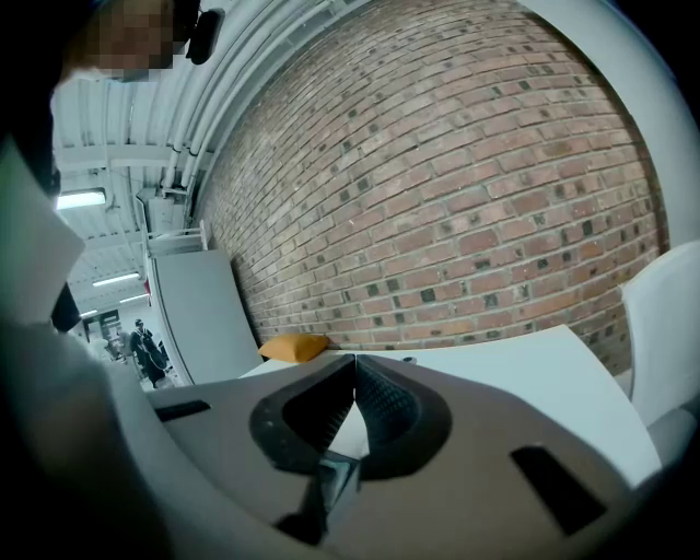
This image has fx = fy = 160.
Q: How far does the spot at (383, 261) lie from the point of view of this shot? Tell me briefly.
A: Roughly 53.1 centimeters from the viewpoint.
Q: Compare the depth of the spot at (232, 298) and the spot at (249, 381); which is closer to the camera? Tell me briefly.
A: Should be the spot at (249, 381).
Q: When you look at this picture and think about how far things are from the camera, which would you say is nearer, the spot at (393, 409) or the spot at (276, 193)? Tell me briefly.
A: the spot at (393, 409)
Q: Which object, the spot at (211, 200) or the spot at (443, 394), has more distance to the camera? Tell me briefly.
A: The spot at (211, 200) sits farther back.
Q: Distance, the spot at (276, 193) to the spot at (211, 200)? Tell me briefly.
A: Roughly 120.8 centimeters.
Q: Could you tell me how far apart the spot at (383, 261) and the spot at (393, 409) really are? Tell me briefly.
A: 48.6 centimeters or so.
